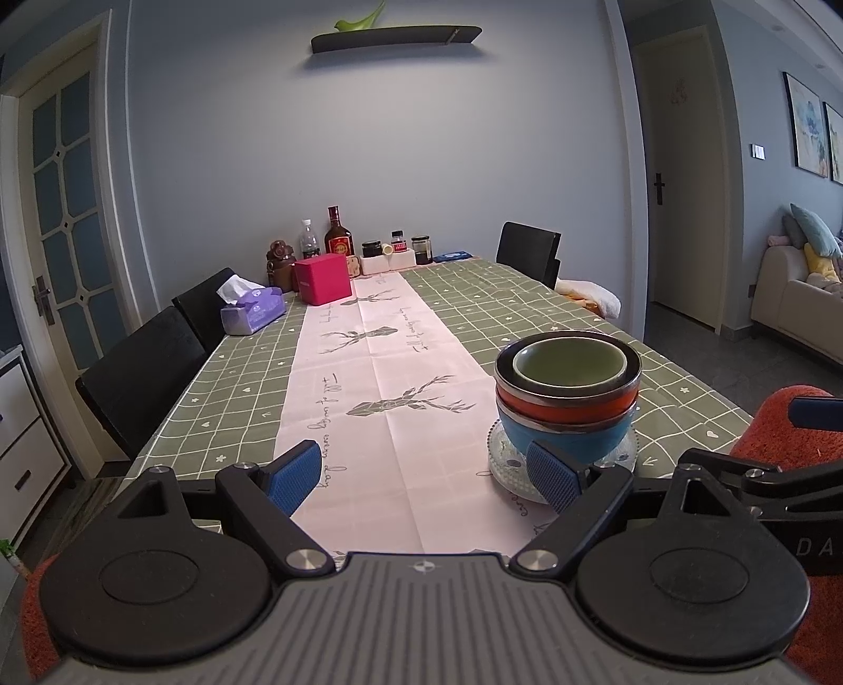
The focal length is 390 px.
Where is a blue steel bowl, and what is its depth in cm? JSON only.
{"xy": [586, 443], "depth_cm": 27.6}
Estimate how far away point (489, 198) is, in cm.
142.6
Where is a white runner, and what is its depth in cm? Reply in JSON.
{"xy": [396, 403], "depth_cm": 52.0}
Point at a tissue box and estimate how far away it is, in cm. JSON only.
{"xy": [323, 279], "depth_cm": 103.5}
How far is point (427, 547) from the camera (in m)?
0.29
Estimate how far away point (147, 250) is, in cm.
123.0
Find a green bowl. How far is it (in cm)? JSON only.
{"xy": [575, 364], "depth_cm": 32.4}
